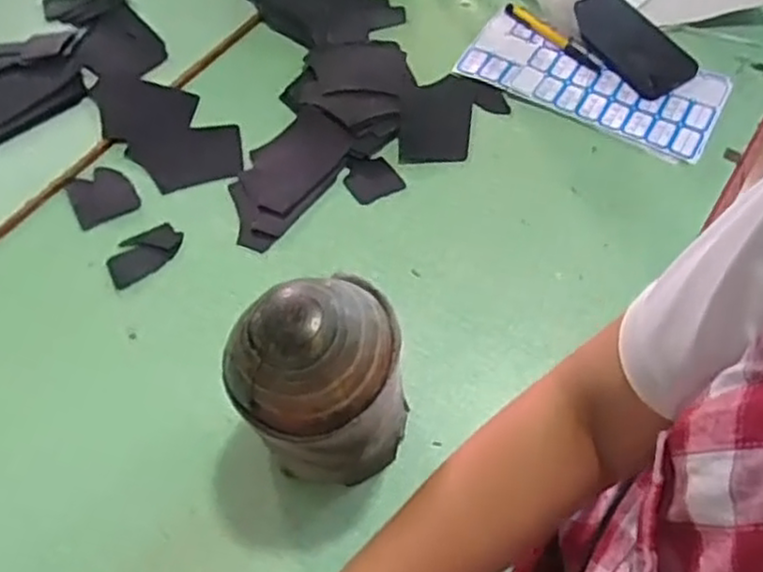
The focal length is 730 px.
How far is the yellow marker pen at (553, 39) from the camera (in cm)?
78.8
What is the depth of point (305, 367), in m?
0.436
